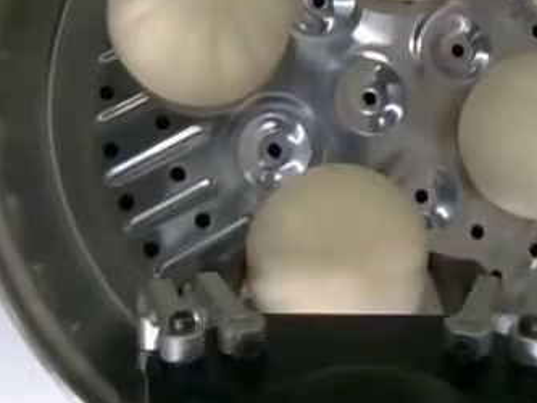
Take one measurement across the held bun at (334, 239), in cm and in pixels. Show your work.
Physical size: about 7.9 cm
Opposite edges: (247, 239), (426, 239)
Size in the image = 426 - 247 = 179 px
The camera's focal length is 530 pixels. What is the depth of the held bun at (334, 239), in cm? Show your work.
Depth = focal length * physical size / size in the image = 530 * 7.9 / 179 = 23.4 cm
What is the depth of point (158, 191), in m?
0.229
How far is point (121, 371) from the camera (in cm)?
18.5
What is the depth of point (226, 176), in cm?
23.4
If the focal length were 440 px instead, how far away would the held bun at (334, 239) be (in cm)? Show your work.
Depth = focal length * physical size / size in the image = 440 * 7.9 / 179 = 19.4 cm
